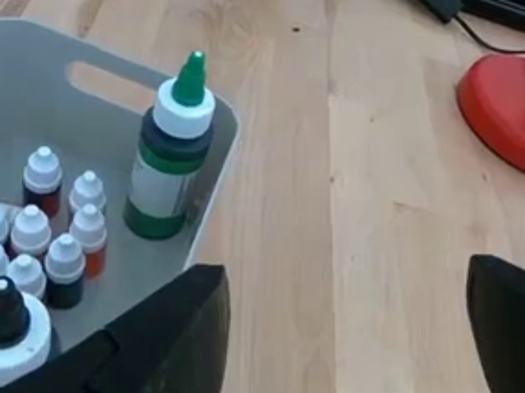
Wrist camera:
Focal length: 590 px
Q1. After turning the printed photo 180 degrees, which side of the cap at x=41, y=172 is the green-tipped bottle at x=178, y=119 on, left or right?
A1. left

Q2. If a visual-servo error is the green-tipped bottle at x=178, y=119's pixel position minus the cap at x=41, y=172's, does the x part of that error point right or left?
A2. right

